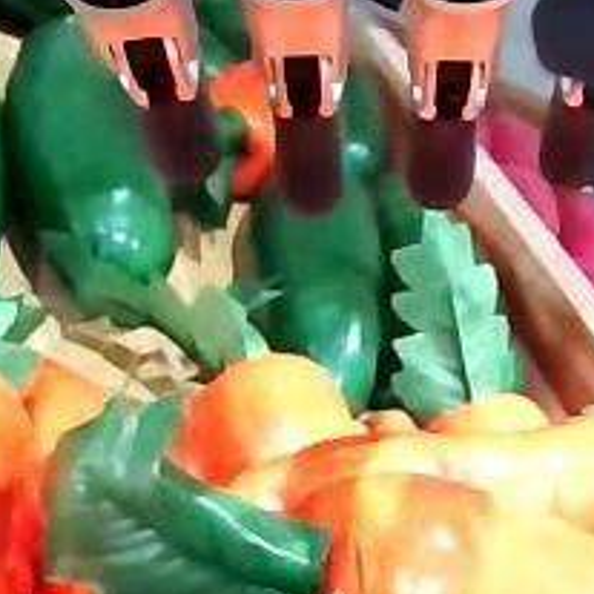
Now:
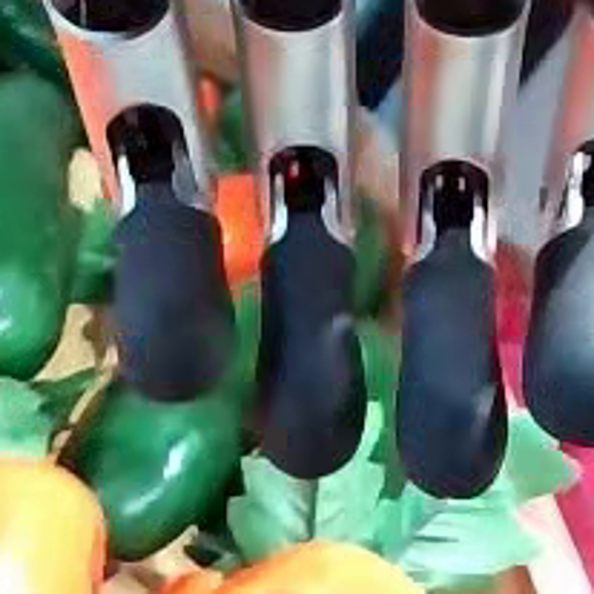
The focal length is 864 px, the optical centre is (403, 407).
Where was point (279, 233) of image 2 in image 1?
moved
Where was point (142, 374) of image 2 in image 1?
moved
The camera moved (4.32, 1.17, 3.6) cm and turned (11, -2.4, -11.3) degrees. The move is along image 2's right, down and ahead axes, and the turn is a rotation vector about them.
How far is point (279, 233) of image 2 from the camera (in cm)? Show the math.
Same point in image 1: it moved, so can't triangulate
Depth by eye: about 13.4 cm
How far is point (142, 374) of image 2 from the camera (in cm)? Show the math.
Same point in image 1: it moved, so can't triangulate
Depth by eye: about 12.3 cm
